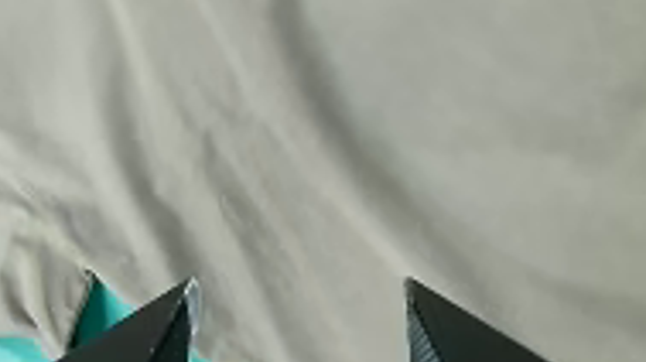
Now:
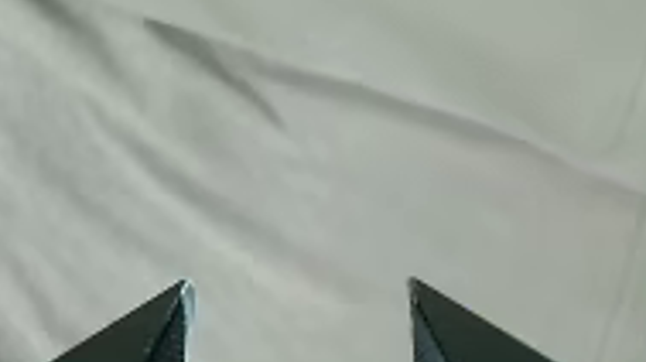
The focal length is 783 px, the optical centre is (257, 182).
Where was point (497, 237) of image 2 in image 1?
out of view
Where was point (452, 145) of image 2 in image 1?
out of view
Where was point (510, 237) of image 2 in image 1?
out of view
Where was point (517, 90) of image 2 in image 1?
out of view
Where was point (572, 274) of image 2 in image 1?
out of view
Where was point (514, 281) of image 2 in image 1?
out of view
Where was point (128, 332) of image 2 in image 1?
on the gripper
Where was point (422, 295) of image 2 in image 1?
on the gripper
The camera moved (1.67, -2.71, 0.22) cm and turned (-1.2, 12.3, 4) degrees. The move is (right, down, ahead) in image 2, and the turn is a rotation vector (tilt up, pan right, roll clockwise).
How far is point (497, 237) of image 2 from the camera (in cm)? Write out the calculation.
In image 1: out of view, so can't triangulate
Estimated depth ≈ 33.8 cm
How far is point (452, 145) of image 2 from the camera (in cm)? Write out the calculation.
In image 1: out of view, so can't triangulate
Estimated depth ≈ 34.0 cm
